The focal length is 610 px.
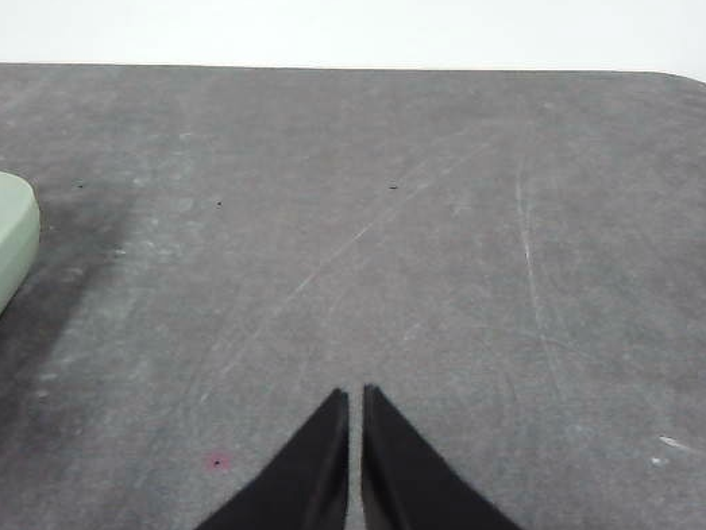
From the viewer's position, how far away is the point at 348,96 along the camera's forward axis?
61.2cm

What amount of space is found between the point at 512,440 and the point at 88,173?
35.5cm

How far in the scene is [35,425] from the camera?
0.259 meters

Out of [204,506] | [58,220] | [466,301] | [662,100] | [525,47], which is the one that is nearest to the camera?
[204,506]

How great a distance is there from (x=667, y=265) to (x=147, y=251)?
1.046ft

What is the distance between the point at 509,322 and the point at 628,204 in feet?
0.587

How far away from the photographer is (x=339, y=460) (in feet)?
0.322

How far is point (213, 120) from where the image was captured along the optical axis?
0.547 m

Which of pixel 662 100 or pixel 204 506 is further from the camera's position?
pixel 662 100

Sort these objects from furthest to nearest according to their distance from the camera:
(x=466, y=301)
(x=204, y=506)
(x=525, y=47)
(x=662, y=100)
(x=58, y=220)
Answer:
(x=525, y=47) → (x=662, y=100) → (x=58, y=220) → (x=466, y=301) → (x=204, y=506)

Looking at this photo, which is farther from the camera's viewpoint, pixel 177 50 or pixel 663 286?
pixel 177 50

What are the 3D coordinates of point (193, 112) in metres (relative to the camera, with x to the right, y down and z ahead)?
(-0.147, -0.141, 0.561)

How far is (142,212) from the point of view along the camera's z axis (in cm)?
40.8

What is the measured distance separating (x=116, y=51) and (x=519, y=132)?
17.21 inches

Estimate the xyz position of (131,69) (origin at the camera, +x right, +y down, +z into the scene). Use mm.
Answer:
(-238, -211, 656)

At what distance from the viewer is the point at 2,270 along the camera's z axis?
10.91 inches

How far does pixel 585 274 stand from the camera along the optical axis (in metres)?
0.367

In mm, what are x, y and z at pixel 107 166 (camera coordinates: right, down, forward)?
(-186, -75, 461)

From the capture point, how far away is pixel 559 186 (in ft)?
1.518

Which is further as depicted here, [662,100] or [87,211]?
[662,100]

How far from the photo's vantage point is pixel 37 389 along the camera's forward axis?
275 millimetres

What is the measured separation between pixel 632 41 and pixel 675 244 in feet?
1.231

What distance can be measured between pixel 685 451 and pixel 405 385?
0.121 metres
